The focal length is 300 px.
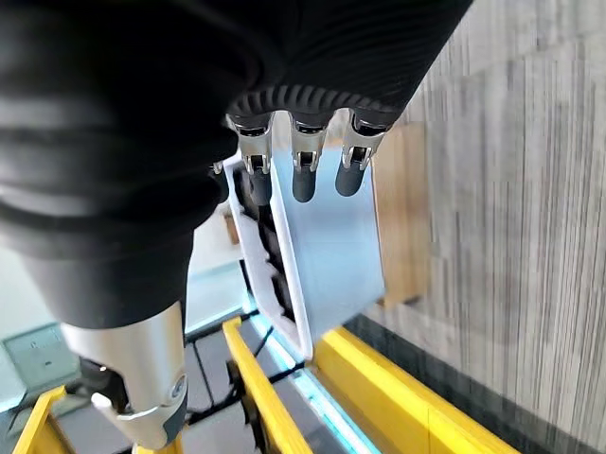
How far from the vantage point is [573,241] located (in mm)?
418

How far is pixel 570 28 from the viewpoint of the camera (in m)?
0.36

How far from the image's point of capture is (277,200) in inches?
19.64

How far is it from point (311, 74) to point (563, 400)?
66.1 cm

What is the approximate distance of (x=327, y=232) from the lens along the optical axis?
56.0cm

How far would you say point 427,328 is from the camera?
2.367 ft

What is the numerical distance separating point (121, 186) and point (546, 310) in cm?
61.7

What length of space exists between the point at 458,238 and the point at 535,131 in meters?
0.22

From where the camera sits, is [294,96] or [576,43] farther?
[576,43]

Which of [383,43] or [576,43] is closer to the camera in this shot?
[383,43]

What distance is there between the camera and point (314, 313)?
0.56m

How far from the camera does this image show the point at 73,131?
0.04 meters

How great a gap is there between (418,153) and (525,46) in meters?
0.23

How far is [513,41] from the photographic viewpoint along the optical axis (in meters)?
0.42

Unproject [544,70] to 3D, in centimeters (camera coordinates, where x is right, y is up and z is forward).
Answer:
(34.2, 22.9, 39.5)

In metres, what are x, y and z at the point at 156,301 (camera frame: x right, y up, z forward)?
(-0.030, -0.014, 0.068)

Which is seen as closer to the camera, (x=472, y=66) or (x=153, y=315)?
(x=153, y=315)

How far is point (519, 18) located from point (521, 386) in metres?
0.59

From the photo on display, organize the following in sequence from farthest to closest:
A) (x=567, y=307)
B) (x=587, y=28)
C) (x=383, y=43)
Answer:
(x=567, y=307) → (x=587, y=28) → (x=383, y=43)

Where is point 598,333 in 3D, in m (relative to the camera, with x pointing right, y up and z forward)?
(0.433, -0.129, 0.412)

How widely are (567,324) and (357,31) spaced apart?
23.07 inches

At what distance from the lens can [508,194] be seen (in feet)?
1.58

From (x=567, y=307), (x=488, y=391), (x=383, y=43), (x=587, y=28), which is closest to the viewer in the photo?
(x=383, y=43)
